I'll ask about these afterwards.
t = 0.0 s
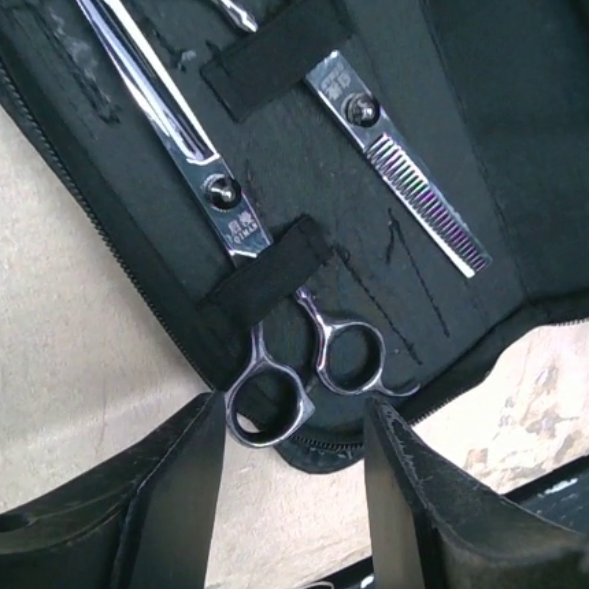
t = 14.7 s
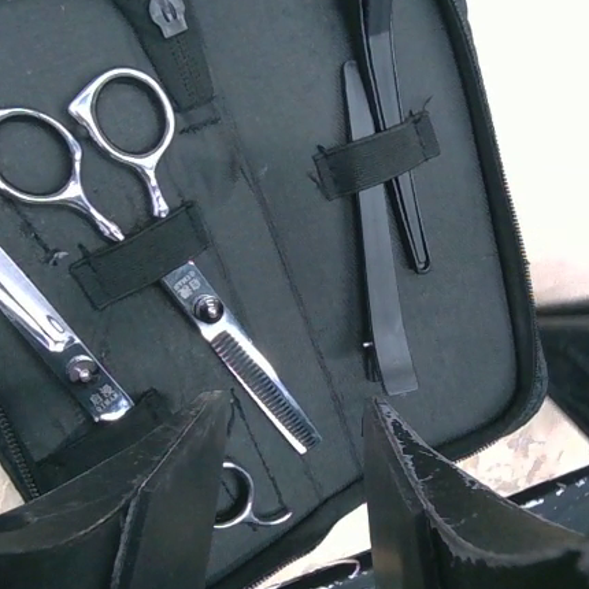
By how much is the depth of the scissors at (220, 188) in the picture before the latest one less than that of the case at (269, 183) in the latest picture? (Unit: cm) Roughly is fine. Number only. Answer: 5
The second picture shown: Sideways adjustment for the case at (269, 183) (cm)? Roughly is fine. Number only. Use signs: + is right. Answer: -1
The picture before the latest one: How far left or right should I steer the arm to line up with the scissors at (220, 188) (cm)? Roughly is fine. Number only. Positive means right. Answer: -2
